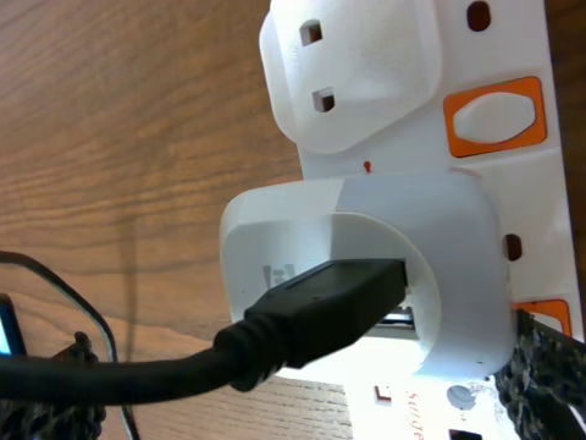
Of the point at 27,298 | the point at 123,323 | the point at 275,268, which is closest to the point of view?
the point at 275,268

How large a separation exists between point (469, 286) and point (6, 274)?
325 millimetres

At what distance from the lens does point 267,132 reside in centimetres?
15.2

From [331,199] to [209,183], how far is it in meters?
0.101

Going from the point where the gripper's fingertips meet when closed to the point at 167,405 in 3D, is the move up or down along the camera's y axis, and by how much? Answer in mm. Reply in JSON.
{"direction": "down", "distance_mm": 69}

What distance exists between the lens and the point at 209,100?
16.2 cm

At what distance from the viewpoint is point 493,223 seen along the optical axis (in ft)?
0.241

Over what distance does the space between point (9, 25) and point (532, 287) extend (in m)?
0.284

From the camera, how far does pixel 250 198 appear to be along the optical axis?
0.312 ft

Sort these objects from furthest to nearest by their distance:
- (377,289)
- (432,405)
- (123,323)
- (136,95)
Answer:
(123,323), (136,95), (432,405), (377,289)

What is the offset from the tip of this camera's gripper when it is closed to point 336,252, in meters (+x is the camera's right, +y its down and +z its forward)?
(0.011, -0.028, -0.016)

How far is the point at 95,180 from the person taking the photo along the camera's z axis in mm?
210

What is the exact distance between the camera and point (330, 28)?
0.331 ft

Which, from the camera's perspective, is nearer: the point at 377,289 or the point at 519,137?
the point at 377,289

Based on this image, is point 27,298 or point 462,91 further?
point 27,298

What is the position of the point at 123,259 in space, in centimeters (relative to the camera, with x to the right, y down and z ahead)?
(-9.2, 2.1, 21.2)

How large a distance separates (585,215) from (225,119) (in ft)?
0.410

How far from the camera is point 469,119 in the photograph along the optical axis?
92 millimetres

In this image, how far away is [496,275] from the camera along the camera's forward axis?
7.2 cm

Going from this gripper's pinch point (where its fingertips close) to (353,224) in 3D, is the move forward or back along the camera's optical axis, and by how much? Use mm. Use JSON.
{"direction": "back", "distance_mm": 19}

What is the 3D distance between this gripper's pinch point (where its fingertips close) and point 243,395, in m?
0.108

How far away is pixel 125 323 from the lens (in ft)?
0.733

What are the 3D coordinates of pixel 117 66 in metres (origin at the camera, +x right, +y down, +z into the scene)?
(-0.083, -0.073, 0.184)

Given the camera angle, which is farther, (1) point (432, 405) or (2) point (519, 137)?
(1) point (432, 405)

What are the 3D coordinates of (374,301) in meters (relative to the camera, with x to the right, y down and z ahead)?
(0.013, 0.013, 0.063)

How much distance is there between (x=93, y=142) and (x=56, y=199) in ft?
0.179

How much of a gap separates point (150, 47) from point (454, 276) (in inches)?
6.32
